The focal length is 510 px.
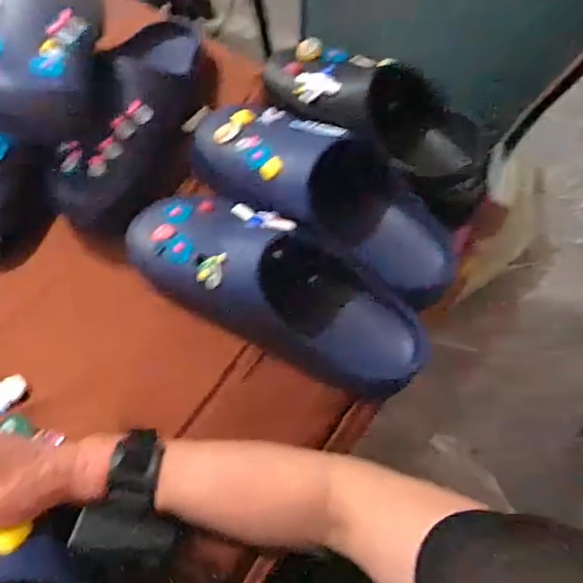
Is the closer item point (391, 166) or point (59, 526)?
point (59, 526)

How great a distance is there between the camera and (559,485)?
111.4 cm

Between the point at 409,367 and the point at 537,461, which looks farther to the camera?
the point at 537,461

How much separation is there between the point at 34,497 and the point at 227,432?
6.08 inches

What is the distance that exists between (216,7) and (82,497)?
1.016 metres

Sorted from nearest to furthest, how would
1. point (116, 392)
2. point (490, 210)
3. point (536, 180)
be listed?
point (116, 392), point (490, 210), point (536, 180)

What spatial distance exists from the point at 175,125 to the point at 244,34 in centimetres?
62.5

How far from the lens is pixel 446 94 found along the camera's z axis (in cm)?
51.6

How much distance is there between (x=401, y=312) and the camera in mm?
462

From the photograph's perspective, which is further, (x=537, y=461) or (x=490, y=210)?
(x=537, y=461)

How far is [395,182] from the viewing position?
0.511 metres

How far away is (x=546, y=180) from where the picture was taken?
3.842 feet

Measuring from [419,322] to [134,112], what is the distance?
342 millimetres

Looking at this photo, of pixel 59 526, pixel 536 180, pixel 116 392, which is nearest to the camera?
pixel 59 526

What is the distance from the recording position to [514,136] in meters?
0.544

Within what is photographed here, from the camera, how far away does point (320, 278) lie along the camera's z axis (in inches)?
19.14

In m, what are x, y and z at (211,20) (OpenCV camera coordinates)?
(-0.168, -0.569, 1.076)

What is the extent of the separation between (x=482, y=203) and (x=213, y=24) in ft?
2.635

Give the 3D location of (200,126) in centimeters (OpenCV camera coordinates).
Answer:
(-9.5, -17.1, 53.0)

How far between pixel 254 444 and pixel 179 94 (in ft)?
1.335

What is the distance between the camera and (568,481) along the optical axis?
3.586 ft

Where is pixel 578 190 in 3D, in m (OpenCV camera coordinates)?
(0.624, -0.220, 1.127)

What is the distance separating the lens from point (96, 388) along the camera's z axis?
1.615 feet
